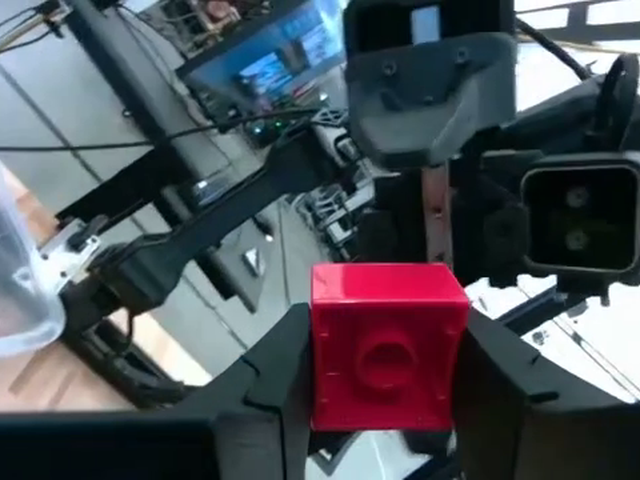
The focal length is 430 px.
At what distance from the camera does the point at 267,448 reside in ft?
0.202

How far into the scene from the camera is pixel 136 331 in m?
0.659

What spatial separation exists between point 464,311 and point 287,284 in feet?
14.379

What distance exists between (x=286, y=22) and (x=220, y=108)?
41.3 centimetres

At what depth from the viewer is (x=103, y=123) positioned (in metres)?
2.716

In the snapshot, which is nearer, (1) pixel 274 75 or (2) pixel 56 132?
(1) pixel 274 75

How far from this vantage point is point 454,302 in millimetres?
85

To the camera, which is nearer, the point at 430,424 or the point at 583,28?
the point at 430,424

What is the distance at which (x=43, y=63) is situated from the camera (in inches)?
97.39

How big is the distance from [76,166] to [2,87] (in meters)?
0.459

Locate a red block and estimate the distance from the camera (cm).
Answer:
[388,348], 8.9 cm

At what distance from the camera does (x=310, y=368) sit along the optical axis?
0.291ft

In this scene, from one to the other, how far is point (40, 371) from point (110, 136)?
2.554m

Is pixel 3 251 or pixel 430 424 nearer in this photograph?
pixel 430 424

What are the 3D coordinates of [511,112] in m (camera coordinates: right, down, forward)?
(0.063, -0.042, 0.139)

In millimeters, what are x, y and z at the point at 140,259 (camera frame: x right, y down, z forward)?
(-207, 23, 505)

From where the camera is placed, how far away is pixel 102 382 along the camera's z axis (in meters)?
0.556

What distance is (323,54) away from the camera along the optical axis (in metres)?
1.067
